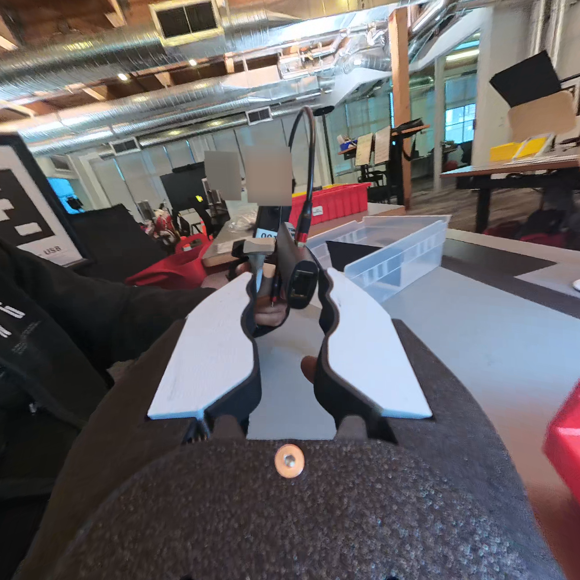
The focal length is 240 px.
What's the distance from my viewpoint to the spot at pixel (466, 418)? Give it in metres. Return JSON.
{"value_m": 0.061}

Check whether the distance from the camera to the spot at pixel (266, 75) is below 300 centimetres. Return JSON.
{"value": false}

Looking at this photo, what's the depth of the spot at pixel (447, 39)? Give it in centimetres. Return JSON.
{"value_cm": 417.8}

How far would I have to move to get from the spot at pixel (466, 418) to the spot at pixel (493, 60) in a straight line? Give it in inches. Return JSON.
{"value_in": 229.2}

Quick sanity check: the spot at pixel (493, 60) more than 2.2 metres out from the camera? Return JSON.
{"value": true}

